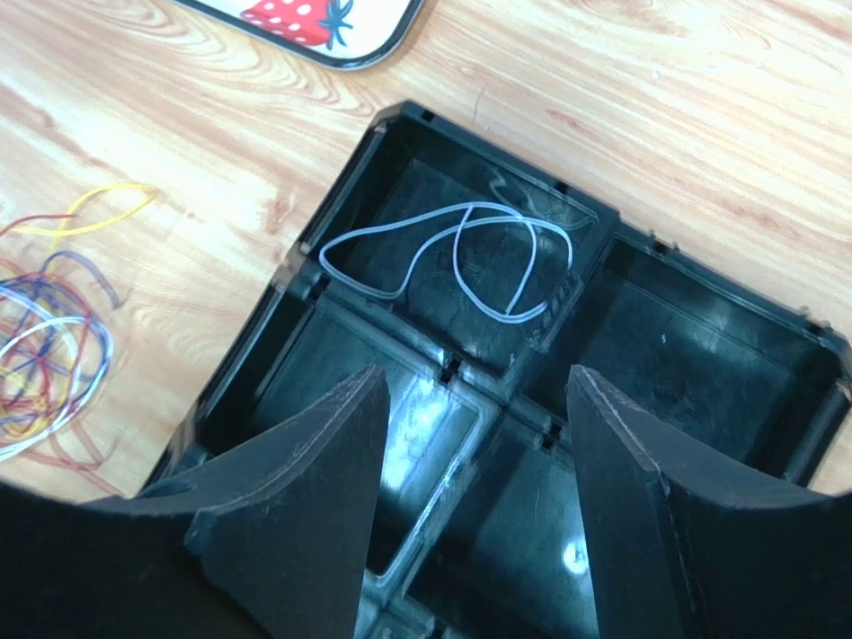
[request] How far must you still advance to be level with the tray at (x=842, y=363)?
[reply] 3.6 inches.
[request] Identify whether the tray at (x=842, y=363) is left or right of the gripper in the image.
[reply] Right.
